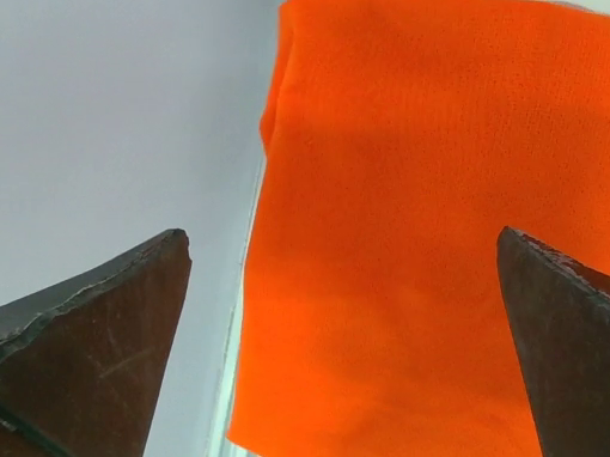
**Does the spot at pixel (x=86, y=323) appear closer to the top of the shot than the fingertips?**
no

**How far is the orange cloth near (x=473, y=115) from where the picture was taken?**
roughly 10.2 inches

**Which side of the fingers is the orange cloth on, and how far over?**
right by 2.6 inches

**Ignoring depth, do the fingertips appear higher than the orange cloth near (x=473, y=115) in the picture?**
no

